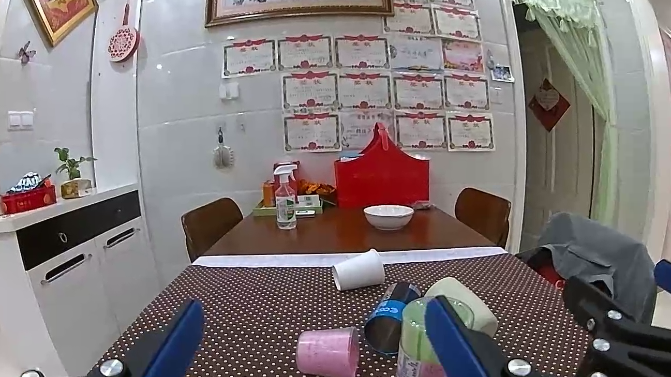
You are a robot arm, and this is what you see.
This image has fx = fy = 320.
Q: From where the camera sits, is the pink cup located at (x=323, y=352) farther or closer than the white paper cup located at (x=360, y=271)?
A: closer
Q: In this wrist-camera shot, is the spray bottle to the right or the left of the white bowl located at (x=386, y=217)?
A: left
Q: Is the width of the white paper cup located at (x=360, y=271) smaller than 3 cm? Return a boolean.
A: false
